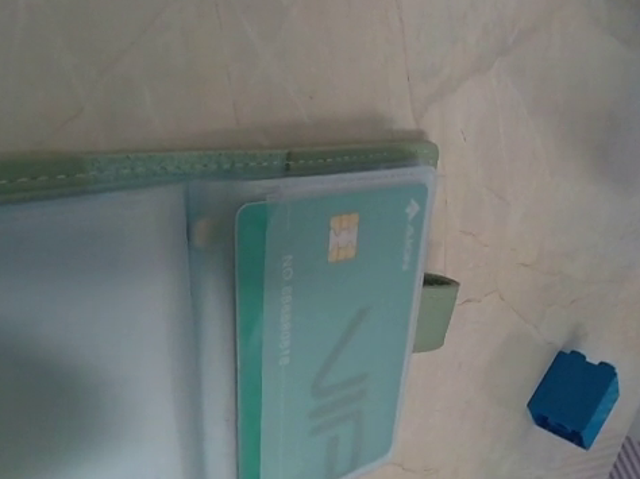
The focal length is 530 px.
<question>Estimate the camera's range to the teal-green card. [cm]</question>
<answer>Close to 13.2 cm.</answer>
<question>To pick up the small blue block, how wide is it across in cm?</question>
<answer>It's about 4.2 cm across.</answer>
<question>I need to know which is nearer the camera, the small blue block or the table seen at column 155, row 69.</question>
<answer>The table sits closer.</answer>
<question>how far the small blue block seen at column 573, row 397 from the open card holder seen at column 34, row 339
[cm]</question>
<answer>About 27.5 cm.</answer>
